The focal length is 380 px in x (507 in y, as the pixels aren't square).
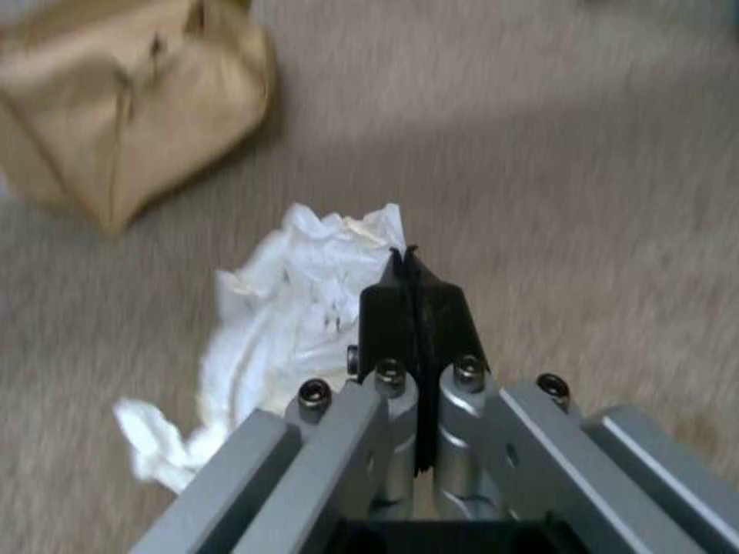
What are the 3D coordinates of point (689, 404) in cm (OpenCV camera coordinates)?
(13.4, 4.0, 15.6)

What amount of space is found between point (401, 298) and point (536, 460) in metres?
0.057

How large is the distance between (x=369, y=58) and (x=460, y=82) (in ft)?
0.219

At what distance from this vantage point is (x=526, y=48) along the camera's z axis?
249 millimetres

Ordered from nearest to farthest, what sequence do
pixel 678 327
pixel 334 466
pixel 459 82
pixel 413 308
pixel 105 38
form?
pixel 334 466, pixel 413 308, pixel 678 327, pixel 105 38, pixel 459 82

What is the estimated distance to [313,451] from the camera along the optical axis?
7.0 cm

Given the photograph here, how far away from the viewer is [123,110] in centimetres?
20.5

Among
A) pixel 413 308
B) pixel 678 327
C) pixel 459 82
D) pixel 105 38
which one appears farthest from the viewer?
pixel 459 82

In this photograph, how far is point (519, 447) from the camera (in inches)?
2.95

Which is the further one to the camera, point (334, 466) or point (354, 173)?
point (354, 173)

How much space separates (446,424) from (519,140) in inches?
6.65

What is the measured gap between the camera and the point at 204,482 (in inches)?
2.64

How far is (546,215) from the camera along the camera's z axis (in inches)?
7.80

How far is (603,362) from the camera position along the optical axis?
16.7 cm

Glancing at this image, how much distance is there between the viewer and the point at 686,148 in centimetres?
20.3

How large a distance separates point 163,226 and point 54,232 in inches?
3.18

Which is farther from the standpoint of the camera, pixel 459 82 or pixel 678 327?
pixel 459 82

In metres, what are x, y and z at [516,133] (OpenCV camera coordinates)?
(0.087, -0.065, 0.222)

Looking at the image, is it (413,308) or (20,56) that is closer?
(413,308)

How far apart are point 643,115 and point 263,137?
0.760 ft

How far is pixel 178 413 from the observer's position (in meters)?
0.182

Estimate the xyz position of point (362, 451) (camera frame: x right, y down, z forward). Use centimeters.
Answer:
(-0.1, 2.6, 7.5)

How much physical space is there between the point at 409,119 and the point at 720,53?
190 millimetres
